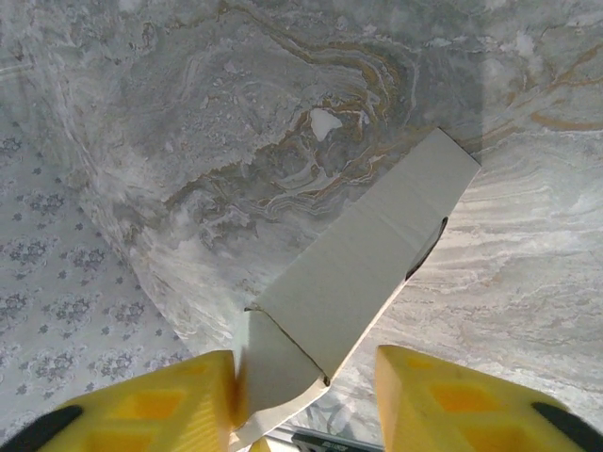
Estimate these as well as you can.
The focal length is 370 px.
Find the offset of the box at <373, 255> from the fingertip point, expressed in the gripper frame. Right: 21 mm / up: 14 mm / forward: 32 mm
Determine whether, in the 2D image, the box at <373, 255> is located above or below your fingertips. Above
